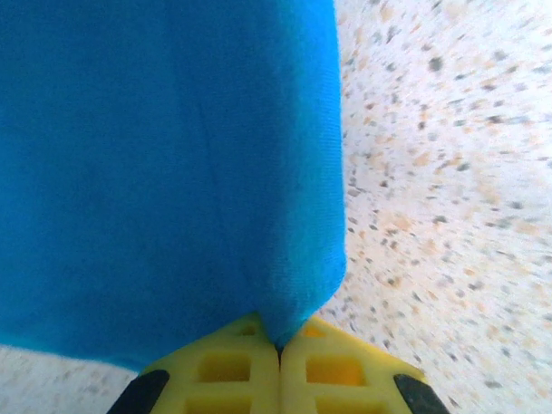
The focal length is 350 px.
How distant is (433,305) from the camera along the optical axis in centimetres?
11.5

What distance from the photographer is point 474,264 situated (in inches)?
4.28

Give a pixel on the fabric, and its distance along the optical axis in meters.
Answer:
[158,152], 0.122 meters

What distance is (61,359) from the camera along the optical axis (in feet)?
0.532

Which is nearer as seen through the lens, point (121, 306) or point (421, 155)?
point (421, 155)

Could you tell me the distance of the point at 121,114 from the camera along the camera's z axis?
0.121m

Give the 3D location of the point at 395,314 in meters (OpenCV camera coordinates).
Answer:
(0.040, 0.036, 0.119)

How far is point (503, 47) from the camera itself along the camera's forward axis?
9.5cm

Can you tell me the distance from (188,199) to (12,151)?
74 millimetres

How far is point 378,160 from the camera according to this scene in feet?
0.358

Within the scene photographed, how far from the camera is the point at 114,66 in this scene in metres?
0.117

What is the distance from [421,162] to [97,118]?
11.0 centimetres

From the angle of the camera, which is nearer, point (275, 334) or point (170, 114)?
point (275, 334)

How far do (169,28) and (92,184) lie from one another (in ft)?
0.205

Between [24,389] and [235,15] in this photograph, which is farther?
[24,389]

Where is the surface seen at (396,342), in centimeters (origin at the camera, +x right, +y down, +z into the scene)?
(4.1, 4.7, 12.1)

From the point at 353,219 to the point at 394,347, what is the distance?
4.7cm

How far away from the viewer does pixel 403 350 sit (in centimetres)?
12.1
